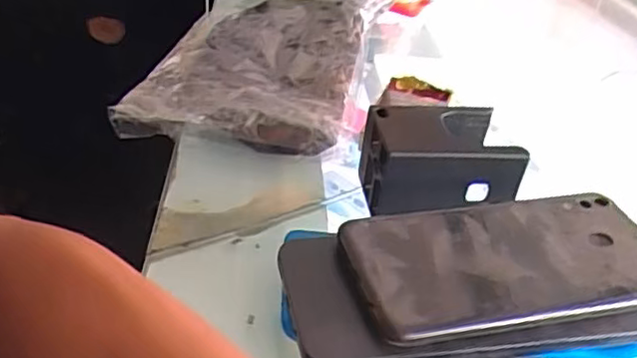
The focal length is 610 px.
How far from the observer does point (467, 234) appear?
308mm

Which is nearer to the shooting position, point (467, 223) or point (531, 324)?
point (531, 324)

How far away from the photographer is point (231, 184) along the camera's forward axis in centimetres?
39.6

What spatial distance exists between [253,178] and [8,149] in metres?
0.858

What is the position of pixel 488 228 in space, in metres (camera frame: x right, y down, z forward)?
(0.082, 0.024, 0.310)

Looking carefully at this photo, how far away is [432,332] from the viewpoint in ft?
0.869

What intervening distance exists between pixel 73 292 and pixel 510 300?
7.30 inches

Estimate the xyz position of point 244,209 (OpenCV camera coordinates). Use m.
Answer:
(-0.046, 0.019, 0.374)

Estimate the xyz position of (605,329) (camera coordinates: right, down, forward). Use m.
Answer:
(0.123, 0.065, 0.282)

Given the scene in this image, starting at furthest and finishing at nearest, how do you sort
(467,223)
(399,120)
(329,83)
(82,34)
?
(82,34)
(329,83)
(399,120)
(467,223)

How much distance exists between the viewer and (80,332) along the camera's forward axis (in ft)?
0.723

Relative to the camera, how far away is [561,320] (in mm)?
280

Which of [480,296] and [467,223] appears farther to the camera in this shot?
[467,223]

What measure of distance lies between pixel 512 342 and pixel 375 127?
153 millimetres

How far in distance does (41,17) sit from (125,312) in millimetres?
945

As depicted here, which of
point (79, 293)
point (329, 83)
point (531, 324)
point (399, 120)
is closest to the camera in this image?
point (79, 293)

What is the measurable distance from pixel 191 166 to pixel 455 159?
0.172 m

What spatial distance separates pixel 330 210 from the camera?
0.384 metres

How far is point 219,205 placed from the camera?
377mm

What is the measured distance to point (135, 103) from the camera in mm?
432

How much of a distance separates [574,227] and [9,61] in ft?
3.363

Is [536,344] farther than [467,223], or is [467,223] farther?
[467,223]

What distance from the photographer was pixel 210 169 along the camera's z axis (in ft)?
1.344
